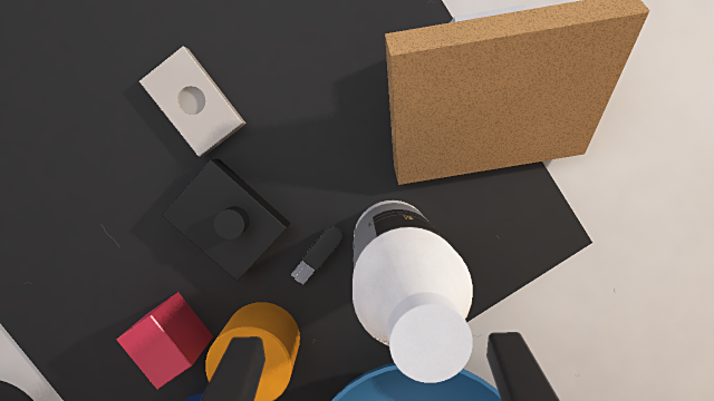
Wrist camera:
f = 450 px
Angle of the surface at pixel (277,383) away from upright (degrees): 90
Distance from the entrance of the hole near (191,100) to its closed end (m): 0.005
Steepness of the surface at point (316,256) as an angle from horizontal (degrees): 0
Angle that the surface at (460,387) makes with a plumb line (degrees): 52
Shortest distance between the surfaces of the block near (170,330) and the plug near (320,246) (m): 0.081
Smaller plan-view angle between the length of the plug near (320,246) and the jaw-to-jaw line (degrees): 49
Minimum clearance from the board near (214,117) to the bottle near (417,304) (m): 0.108
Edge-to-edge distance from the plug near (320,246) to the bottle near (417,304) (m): 0.008
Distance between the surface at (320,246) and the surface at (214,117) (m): 0.119
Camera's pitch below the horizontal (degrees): 83
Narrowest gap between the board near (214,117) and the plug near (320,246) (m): 0.097
